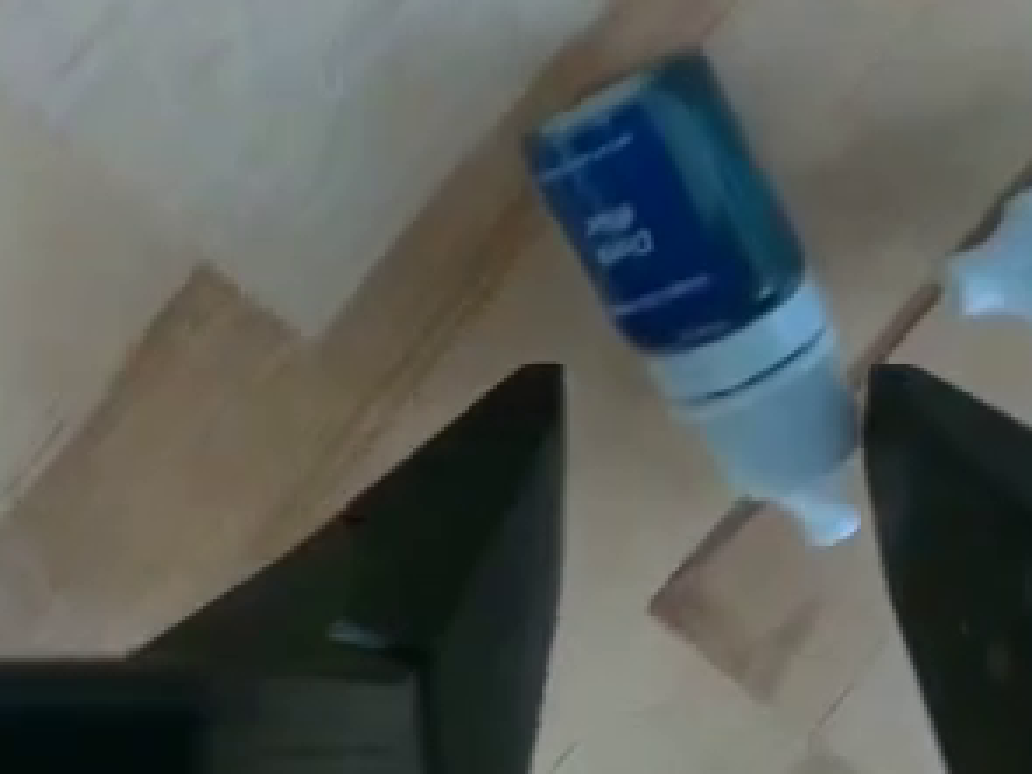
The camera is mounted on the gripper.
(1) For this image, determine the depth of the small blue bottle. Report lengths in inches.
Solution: 3.8 in
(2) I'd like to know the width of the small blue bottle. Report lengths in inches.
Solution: 0.6 in
